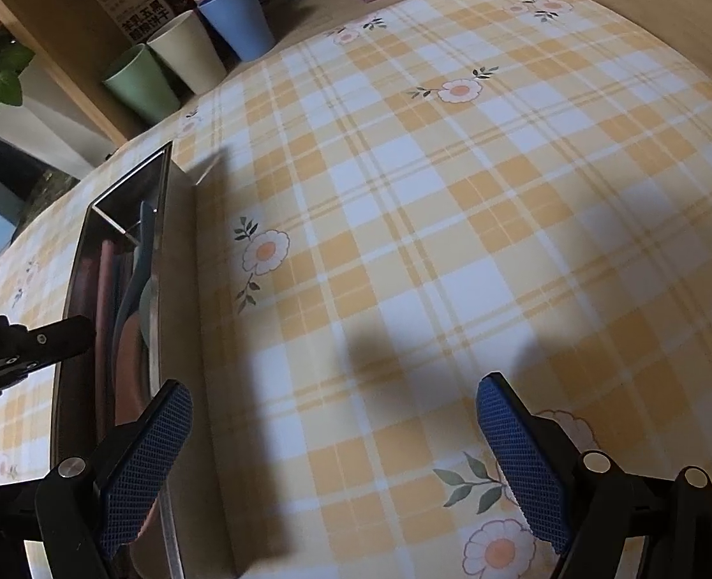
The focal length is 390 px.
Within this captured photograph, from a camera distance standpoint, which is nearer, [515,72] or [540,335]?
[540,335]

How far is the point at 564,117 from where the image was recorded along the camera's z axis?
19.7 centimetres

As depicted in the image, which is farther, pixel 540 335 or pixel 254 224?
pixel 254 224

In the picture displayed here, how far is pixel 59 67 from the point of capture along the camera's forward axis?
29.0 centimetres

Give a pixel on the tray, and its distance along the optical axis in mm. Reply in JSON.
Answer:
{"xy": [184, 343], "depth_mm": 185}

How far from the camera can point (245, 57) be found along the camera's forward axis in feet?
1.434

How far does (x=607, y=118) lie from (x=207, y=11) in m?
0.441

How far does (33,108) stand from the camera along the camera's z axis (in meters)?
0.321

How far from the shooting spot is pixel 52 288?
308 millimetres

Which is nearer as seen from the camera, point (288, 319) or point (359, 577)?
point (359, 577)

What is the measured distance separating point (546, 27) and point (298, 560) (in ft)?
1.298

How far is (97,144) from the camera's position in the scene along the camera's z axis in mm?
424

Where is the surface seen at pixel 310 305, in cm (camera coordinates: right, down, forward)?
(-2.2, 0.8, 19.3)

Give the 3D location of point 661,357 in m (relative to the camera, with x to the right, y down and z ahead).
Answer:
(0.125, 0.028, 0.123)

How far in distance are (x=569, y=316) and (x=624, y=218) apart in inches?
2.43

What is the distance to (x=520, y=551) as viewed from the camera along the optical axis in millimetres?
110

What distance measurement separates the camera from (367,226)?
0.673ft
